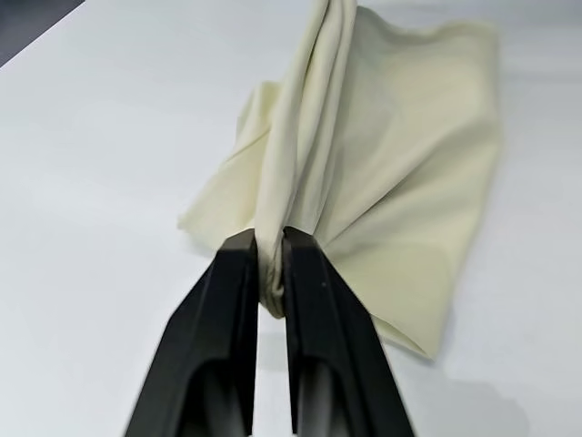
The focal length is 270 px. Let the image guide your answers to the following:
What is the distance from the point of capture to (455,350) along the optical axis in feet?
0.448

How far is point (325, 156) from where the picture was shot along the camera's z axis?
0.128m

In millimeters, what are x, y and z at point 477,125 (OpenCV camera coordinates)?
(119, -66, 174)

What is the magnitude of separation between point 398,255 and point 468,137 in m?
0.092

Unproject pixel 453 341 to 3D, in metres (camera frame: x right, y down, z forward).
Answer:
(0.082, 0.056, 0.138)

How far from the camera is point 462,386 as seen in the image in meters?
0.129

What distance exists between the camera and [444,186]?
6.56 inches

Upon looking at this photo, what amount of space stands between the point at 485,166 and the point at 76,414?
0.280 metres

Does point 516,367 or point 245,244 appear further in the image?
point 516,367

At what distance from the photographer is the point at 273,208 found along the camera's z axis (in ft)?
0.304

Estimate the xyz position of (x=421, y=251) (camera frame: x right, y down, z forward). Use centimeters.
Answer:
(7.4, 1.2, 15.4)

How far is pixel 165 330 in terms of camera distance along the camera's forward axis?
0.061m

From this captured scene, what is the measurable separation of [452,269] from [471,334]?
3.3 cm

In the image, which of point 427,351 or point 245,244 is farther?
point 427,351

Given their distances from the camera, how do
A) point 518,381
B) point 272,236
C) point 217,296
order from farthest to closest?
point 518,381, point 272,236, point 217,296

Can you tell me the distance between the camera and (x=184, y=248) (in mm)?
182

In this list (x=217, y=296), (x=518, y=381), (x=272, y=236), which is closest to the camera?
(x=217, y=296)

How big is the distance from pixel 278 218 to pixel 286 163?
2.5 centimetres

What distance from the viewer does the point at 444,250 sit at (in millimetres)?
155

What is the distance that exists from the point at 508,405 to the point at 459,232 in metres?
0.085

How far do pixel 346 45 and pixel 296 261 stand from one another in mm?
128

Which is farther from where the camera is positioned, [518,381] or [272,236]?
[518,381]

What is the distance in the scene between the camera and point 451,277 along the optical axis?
148 mm
